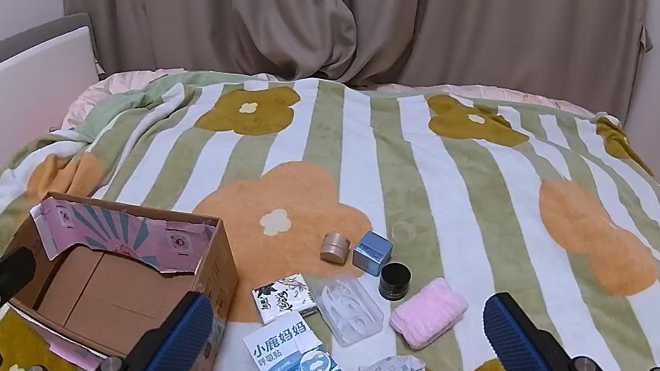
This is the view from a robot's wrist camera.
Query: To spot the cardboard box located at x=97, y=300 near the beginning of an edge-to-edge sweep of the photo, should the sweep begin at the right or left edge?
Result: Left.
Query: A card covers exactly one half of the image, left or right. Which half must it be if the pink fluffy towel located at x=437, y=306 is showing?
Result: Left.
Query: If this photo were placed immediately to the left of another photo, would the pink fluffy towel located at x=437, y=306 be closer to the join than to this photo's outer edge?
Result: Yes.
